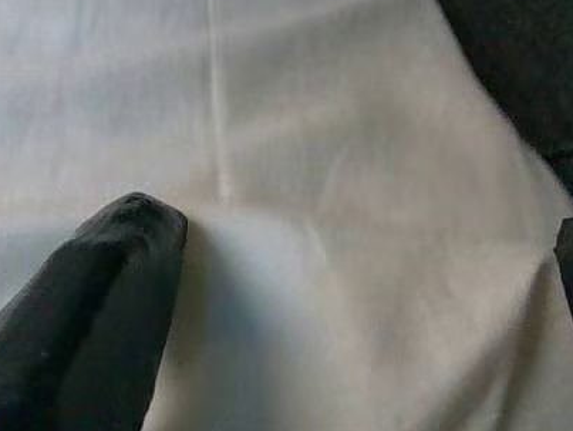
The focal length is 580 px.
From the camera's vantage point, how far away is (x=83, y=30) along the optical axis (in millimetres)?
140

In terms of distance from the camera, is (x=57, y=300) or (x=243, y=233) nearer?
(x=57, y=300)

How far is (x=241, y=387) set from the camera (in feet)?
0.307

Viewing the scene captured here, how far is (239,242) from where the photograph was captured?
0.104 m

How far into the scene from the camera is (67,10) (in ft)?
0.475

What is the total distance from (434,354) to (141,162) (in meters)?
0.069

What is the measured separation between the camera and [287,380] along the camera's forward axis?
9.2cm

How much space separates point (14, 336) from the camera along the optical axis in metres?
0.064

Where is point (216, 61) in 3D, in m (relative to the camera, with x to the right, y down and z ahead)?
(-0.016, -0.036, 0.136)

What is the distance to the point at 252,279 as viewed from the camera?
10.0 centimetres

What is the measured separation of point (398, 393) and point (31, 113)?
9.3 cm

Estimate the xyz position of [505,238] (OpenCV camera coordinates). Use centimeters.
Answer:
(4.5, 0.5, 11.6)

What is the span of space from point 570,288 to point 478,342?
0.058 ft

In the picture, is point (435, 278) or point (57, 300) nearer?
point (57, 300)

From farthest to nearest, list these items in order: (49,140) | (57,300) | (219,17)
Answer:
(219,17) → (49,140) → (57,300)

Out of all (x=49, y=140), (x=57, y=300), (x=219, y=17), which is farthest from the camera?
(x=219, y=17)

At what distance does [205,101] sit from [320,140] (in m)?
0.027

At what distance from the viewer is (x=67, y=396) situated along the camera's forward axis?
2.52 inches

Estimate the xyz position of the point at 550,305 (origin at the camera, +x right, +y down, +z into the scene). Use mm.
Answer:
(45, 15, 97)

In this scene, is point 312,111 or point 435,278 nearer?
point 435,278

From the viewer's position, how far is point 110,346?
0.072 meters

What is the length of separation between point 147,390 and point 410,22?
0.425 feet

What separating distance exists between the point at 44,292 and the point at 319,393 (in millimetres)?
43
